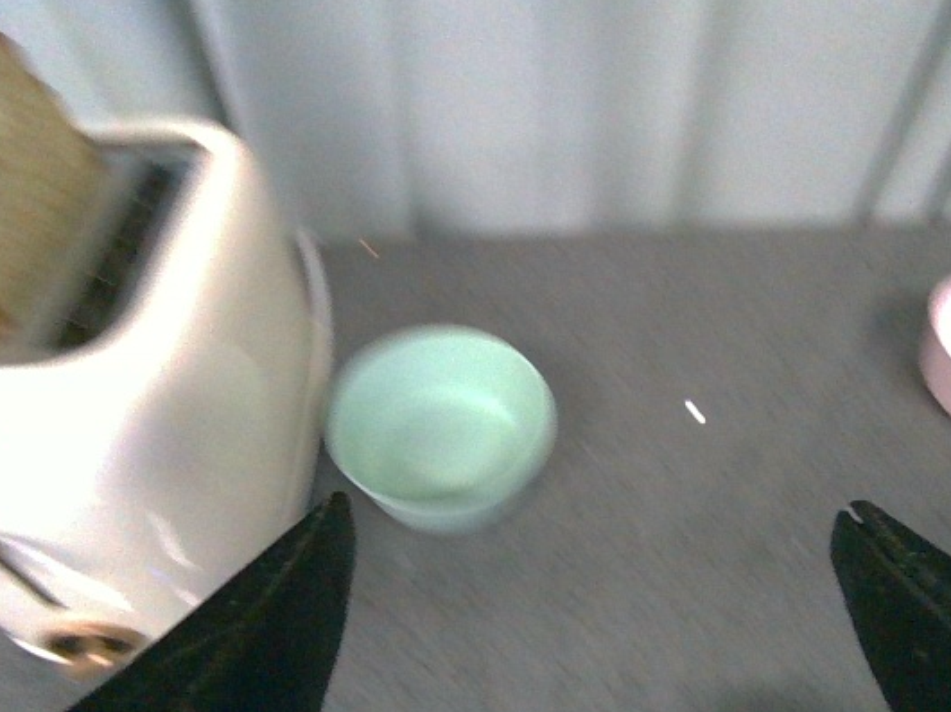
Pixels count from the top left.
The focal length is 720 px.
Which gripper-frame move puts the fingers right at the bread slice at pixel (26,169)?
A: 198mm left, 2mm up, 194mm forward
B: 198mm right, 2mm up, 194mm forward
Answer:
A
I need to line up with the cup at pixel (444,416). How far sideways?
A: 53mm left
B: 53mm right
Answer:
A
Project the fingertip-to-cup at pixel (444,416) vector onto the approach axis: how long is it?
A: 174mm
B: 255mm
Answer:
B
